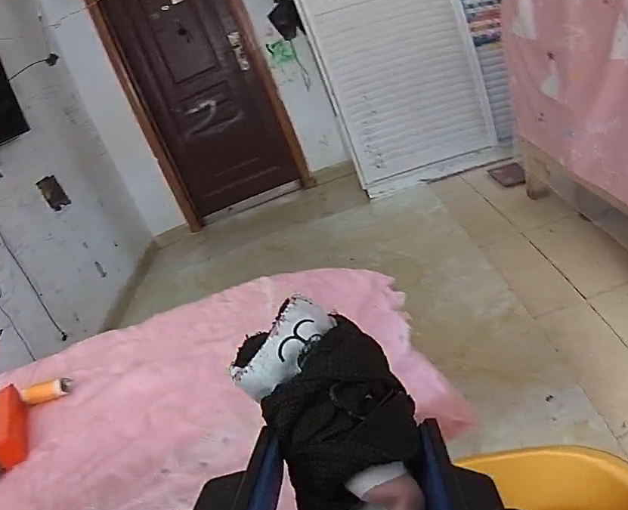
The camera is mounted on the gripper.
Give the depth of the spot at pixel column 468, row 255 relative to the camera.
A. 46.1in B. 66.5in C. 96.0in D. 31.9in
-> B.
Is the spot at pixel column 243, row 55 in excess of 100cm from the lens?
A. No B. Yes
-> B.
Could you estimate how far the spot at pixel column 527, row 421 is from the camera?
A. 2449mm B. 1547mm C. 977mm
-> C.
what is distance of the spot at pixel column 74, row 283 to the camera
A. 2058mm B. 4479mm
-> A.
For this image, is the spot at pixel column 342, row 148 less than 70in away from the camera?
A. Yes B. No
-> B.
